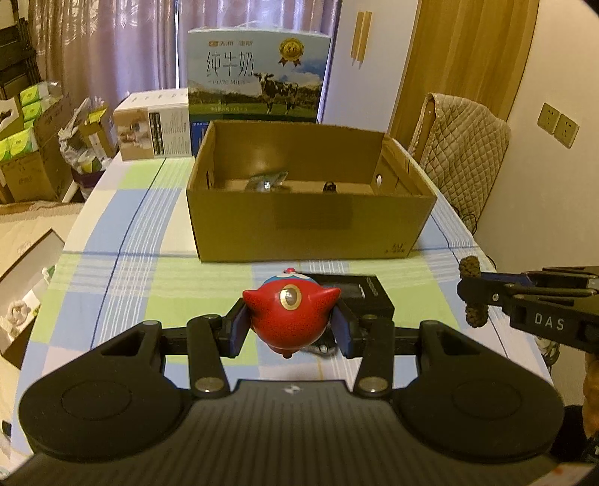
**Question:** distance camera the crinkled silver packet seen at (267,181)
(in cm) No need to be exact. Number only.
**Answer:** 45

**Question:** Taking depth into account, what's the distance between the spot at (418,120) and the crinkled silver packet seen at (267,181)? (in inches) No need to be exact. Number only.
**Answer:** 23

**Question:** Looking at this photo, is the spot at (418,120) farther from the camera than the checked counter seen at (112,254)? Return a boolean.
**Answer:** true

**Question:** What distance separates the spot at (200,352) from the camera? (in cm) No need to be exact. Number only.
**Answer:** 8

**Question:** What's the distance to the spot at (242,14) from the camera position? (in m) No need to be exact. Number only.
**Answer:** 1.09

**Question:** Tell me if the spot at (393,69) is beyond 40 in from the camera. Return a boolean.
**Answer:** false

